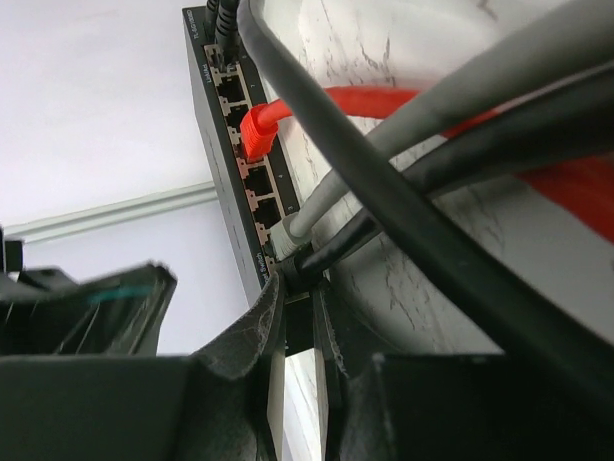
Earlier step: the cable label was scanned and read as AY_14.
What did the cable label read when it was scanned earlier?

AY_14

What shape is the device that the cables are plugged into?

It is a long, narrow rectangular box.

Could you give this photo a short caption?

Gripper at a network switch's cables

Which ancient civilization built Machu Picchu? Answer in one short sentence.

The Inca built Machu Picchu.

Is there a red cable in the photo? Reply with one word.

Yes

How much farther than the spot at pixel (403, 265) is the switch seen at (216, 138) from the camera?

3.6 inches

